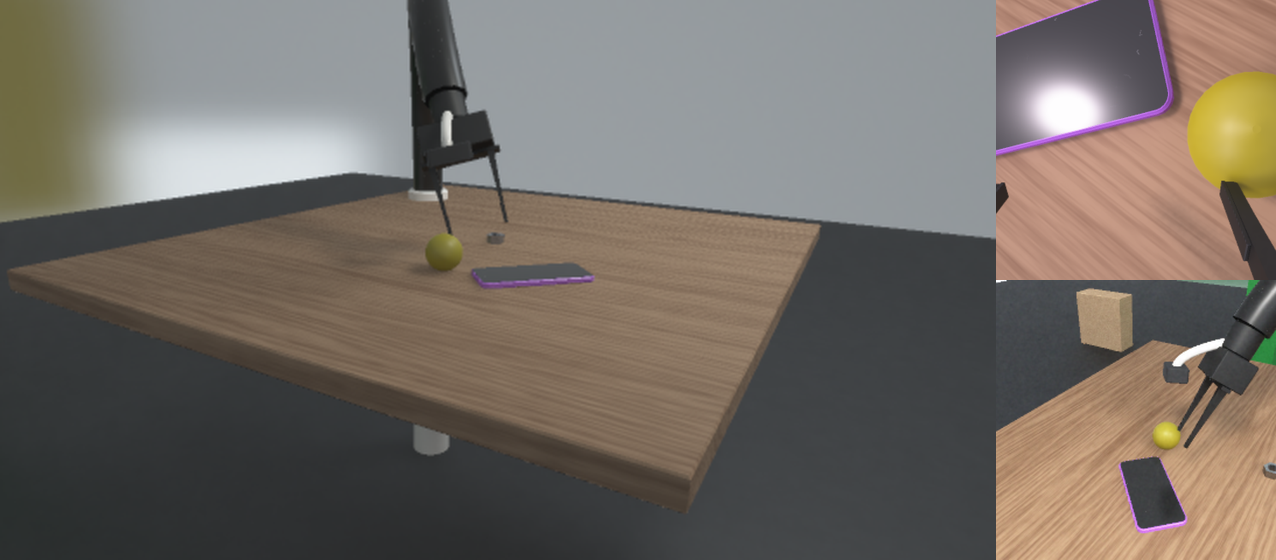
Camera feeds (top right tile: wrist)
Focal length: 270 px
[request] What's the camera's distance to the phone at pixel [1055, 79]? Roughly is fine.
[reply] roughly 16 centimeters
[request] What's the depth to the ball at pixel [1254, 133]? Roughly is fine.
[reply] roughly 8 centimeters
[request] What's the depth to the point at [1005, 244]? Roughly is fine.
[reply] roughly 18 centimeters
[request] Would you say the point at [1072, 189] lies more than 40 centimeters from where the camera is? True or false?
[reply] false
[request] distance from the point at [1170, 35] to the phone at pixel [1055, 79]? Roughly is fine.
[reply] roughly 7 centimeters
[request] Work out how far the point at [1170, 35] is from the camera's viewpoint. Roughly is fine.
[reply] roughly 15 centimeters
